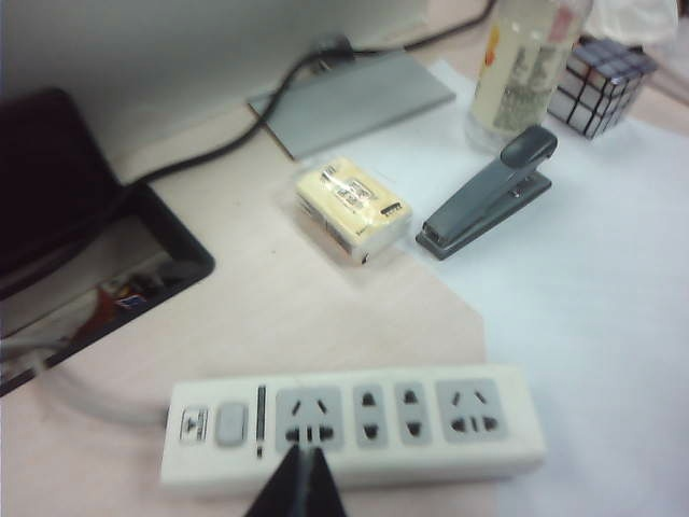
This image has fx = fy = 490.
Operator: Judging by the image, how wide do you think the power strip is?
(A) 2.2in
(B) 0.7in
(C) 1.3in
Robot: A
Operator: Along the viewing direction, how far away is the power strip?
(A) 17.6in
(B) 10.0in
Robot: B
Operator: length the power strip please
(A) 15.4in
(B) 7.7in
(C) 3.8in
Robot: B
